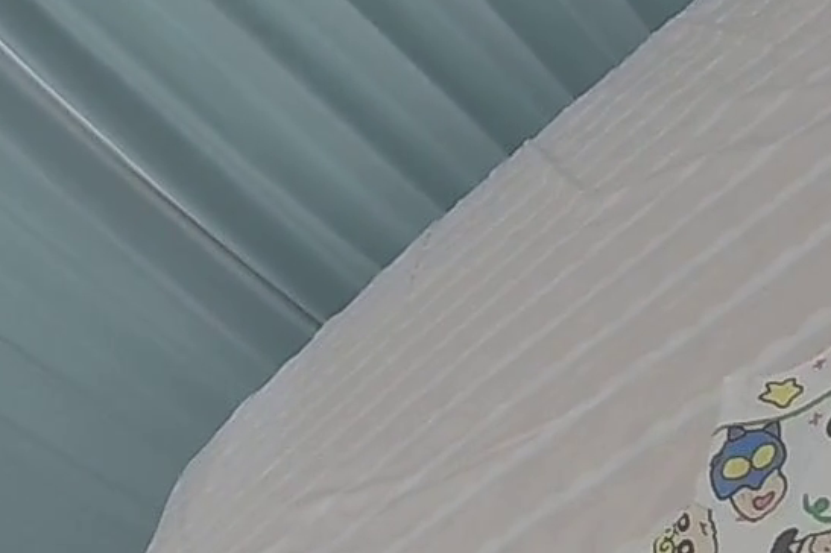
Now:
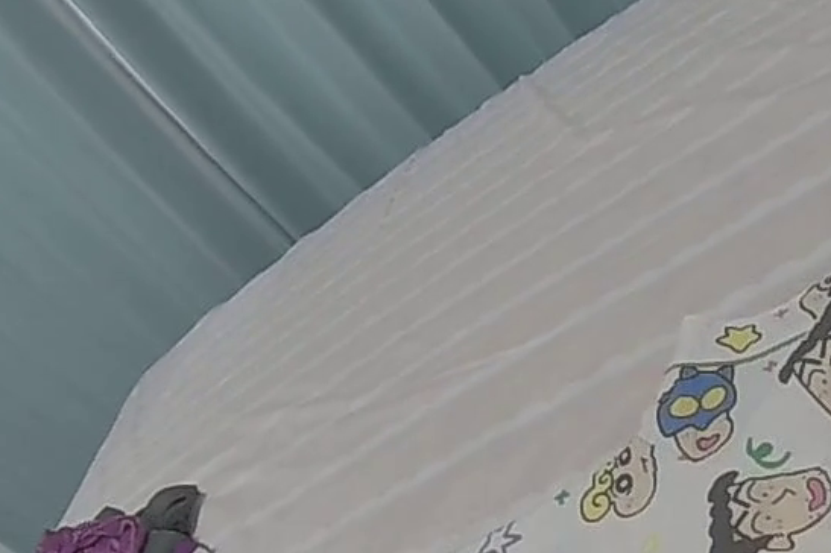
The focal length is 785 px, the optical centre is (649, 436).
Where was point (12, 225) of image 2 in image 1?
[40, 333]
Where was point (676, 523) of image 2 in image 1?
out of view
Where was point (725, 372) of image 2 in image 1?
[772, 429]
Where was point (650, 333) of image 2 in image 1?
[692, 394]
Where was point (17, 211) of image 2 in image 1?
[44, 320]
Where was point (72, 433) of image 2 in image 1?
[121, 532]
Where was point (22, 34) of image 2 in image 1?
[31, 146]
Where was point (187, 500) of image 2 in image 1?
out of view
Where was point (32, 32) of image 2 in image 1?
[41, 144]
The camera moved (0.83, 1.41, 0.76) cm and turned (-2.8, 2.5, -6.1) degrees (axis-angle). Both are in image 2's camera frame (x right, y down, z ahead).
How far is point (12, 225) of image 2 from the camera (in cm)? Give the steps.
In image 1: (40, 333)
Lens distortion: too large to triangulate
Depth ≈ 146.7 cm
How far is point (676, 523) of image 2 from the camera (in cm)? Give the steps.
In image 1: out of view, so can't triangulate
Depth ≈ 34.0 cm
